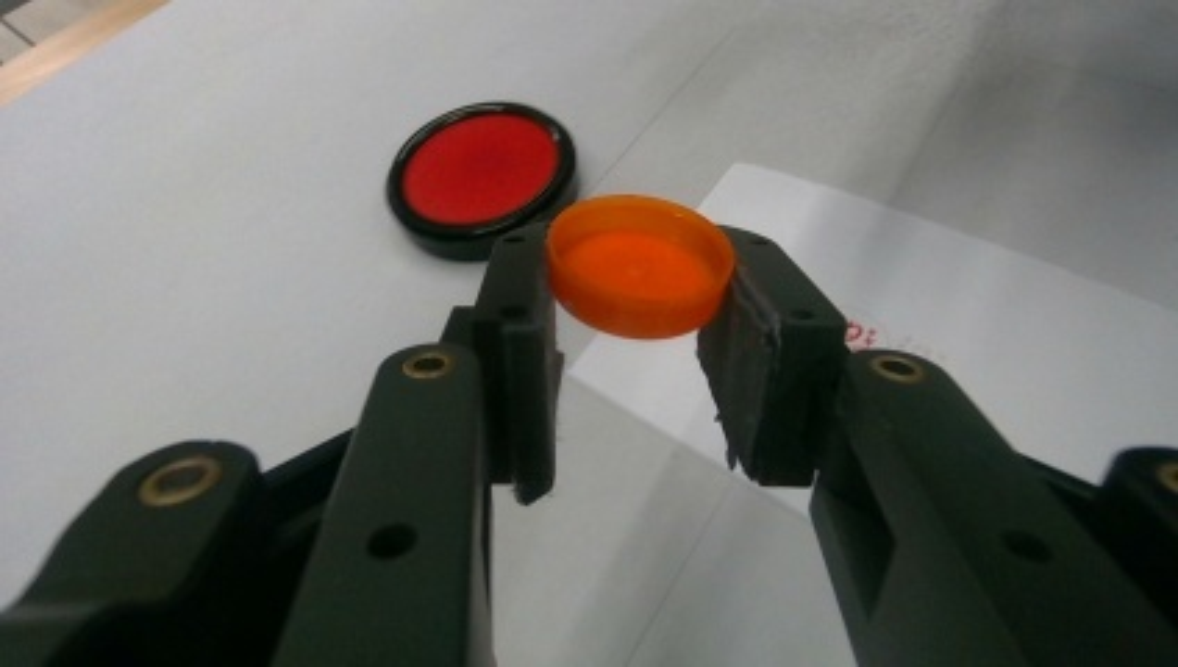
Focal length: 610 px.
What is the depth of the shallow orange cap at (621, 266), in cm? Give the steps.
Real span ≈ 2.4 cm
Edges: (548, 266), (732, 266)
Span in pixels = 732 − 548 = 184 px
Distance from the camera = focal length × real span / span in pixels = 610 × 2.4 / 184 = 8.0 cm
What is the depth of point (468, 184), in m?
0.210
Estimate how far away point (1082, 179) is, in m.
0.192
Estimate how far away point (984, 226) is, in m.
0.188
